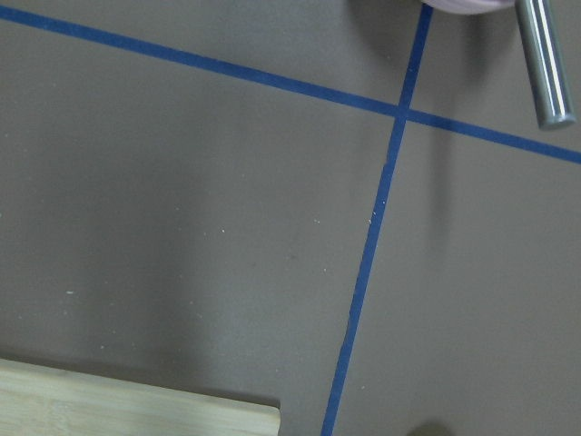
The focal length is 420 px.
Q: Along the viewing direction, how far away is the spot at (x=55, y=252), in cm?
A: 33.3 centimetres
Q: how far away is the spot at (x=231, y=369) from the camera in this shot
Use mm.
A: 352 millimetres
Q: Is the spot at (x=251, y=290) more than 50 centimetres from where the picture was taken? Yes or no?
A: no
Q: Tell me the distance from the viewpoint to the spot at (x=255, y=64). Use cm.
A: 33.8 centimetres
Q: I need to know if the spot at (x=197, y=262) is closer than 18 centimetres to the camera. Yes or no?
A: no
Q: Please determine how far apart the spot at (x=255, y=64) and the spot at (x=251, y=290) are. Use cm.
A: 18.5 centimetres
